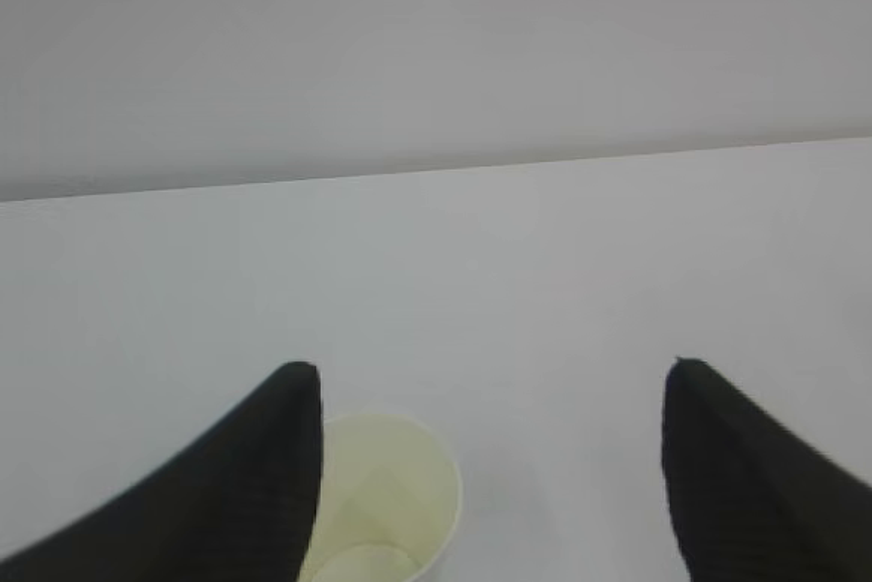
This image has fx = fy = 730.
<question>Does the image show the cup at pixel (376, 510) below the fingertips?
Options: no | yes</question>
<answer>yes</answer>
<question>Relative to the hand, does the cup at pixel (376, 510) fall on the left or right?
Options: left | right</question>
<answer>left</answer>
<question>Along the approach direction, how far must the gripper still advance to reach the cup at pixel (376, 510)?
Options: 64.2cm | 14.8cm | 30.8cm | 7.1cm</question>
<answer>14.8cm</answer>
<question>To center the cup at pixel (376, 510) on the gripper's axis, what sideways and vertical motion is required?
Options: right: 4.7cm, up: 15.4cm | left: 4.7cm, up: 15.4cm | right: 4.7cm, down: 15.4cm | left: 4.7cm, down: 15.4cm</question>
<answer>left: 4.7cm, down: 15.4cm</answer>
